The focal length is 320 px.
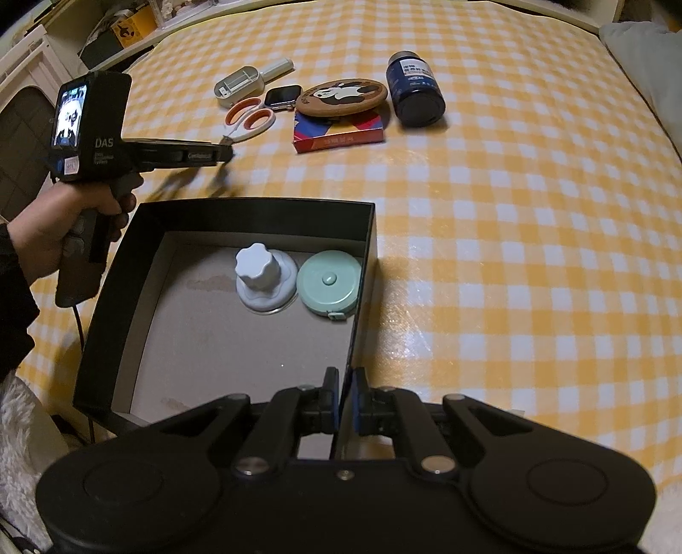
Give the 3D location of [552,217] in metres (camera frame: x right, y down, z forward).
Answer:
(0.185, -0.071, 0.238)

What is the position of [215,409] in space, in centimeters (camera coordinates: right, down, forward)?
(-3.6, 3.2, 7.8)

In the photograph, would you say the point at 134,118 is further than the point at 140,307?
Yes

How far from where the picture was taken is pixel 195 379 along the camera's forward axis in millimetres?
226

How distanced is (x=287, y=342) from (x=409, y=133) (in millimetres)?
232

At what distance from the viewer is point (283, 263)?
0.775 feet

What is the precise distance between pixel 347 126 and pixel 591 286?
0.881 ft

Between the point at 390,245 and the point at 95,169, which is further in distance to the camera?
the point at 390,245

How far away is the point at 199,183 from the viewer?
0.302 meters

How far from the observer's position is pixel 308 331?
22.9cm

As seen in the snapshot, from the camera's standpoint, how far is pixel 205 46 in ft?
1.298

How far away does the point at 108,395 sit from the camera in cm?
19.3

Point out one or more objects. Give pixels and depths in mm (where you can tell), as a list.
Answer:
- mint tape measure (328, 281): 228 mm
- black box (365, 273)
- white knob (264, 273): 218 mm

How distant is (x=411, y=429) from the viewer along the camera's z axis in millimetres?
69

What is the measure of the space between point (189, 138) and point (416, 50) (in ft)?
1.049

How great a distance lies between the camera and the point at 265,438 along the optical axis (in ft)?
0.212

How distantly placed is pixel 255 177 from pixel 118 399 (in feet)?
0.805

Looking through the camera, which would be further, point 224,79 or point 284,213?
point 224,79
